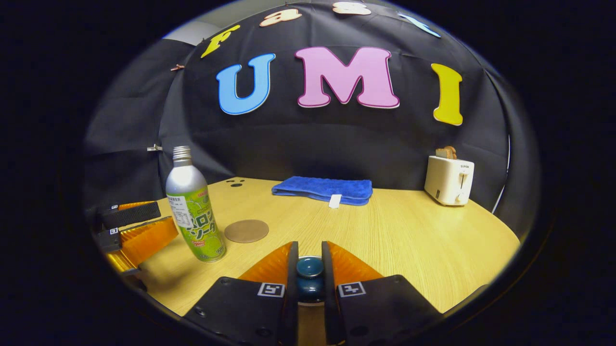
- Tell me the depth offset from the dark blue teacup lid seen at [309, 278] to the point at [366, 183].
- 54.1 cm
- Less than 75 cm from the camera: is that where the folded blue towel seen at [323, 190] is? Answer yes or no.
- Yes
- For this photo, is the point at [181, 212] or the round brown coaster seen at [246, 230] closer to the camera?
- The point at [181, 212]
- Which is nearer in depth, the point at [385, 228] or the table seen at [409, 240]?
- The table seen at [409, 240]
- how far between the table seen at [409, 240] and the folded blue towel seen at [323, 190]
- 38.7 cm
